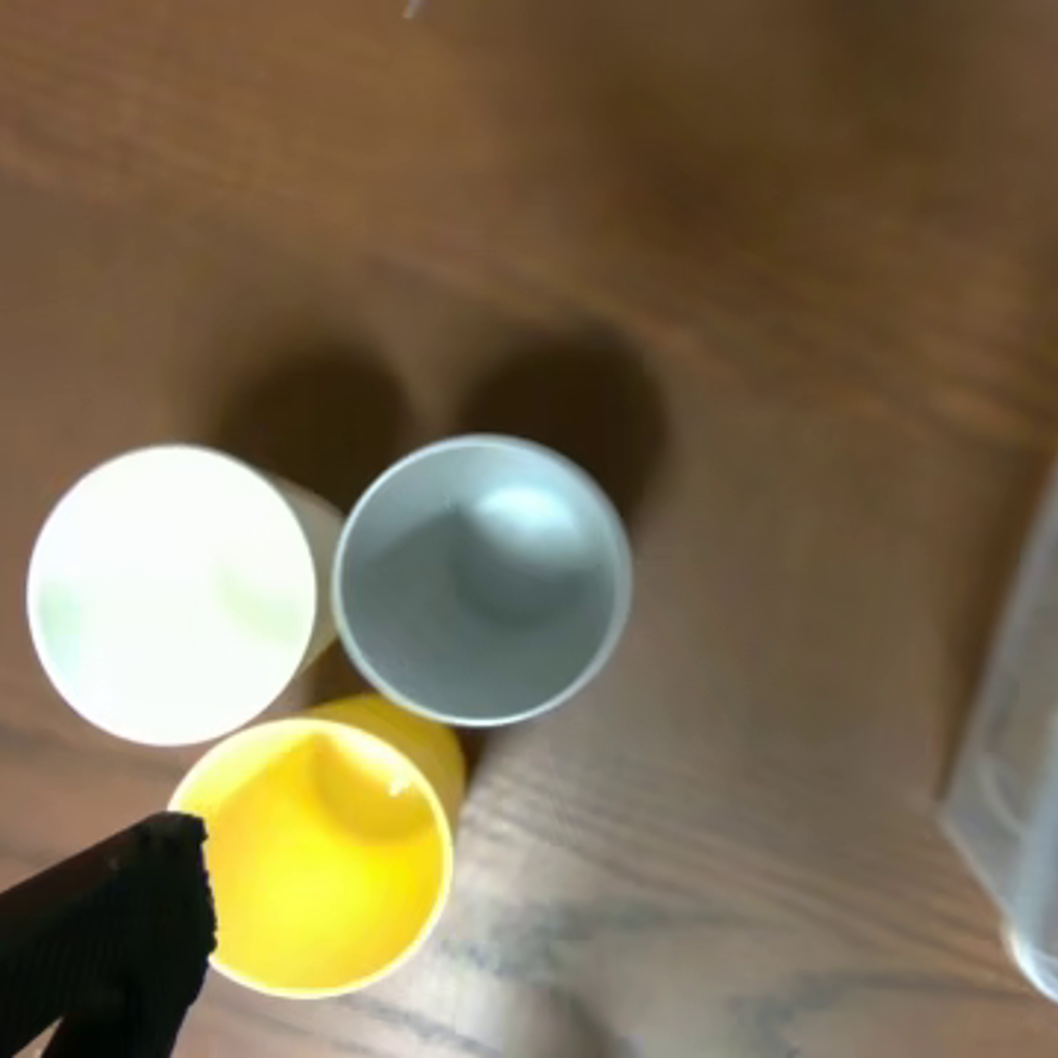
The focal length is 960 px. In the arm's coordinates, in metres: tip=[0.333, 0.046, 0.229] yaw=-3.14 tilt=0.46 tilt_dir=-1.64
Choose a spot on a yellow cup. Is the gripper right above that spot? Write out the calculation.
Yellow cup: at (321, 792)
Where the gripper would land: (623, 626)
Gap right in the image ≈ -0.105 m
Gap up in the image ≈ -0.059 m
Image right, in the arm's axes = (cos(yaw), sin(yaw)) = (cos(-3.14), sin(-3.14)) = (-1.000, -0.002)
Image up, in the arm's axes = (-sin(yaw), cos(yaw)) = (0.002, -1.000)
Move = gap right * image right + gap up * image up = -0.105 * (-1.000, -0.002) + (-0.059) * (0.002, -1.000) = (0.105, 0.059) m
New position = tip + move = (0.333, 0.046) + (0.105, 0.059) = (0.438, 0.105) m
Distance to move = sqrt(0.105^2 + 0.059^2) = 0.120 m
Lined up (within 0.02 m)? 0.120 >= 0.02, so no
